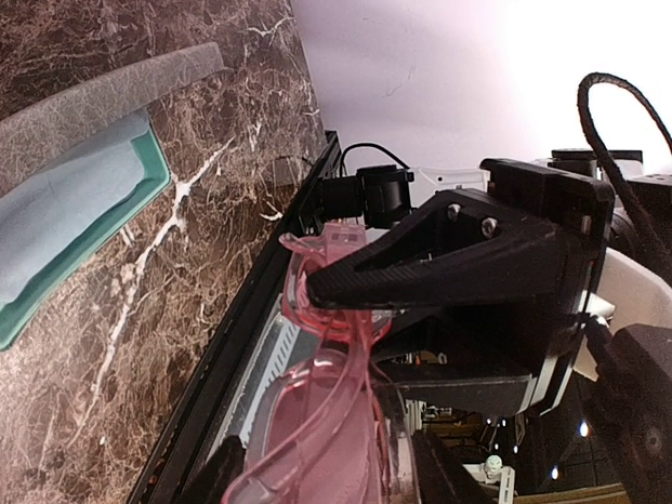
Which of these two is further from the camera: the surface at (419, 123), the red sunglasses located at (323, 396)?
The surface at (419, 123)
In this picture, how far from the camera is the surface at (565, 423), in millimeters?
3354 mm
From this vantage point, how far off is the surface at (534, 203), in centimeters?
12.6 cm
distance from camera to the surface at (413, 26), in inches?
22.2 in
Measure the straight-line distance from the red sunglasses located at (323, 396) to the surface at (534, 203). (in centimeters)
10.1 cm
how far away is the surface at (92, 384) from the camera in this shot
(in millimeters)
167 mm
